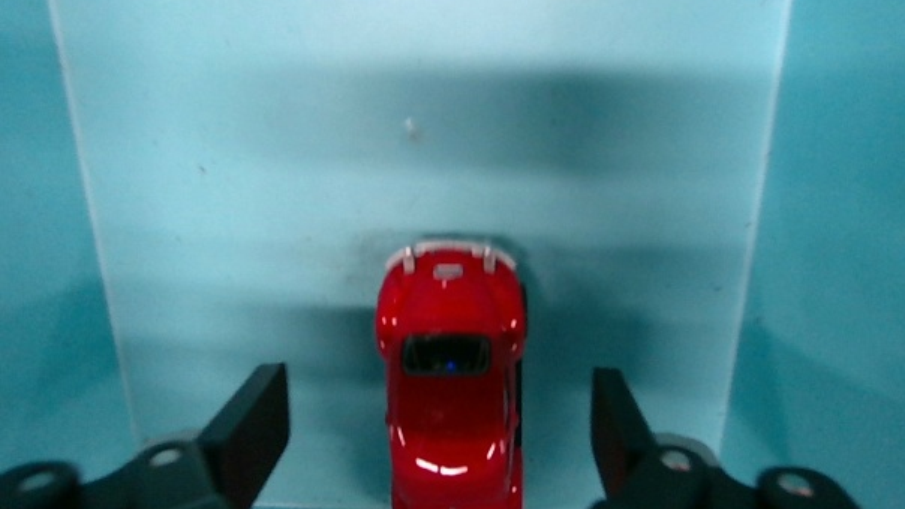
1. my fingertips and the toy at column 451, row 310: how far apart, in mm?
roughly 22 millimetres
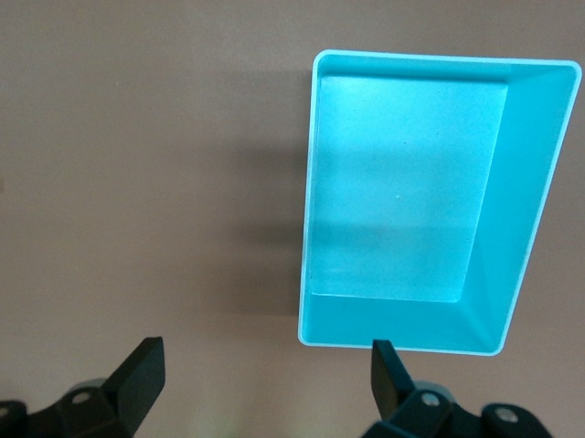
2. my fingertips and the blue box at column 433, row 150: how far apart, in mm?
roughly 359 millimetres
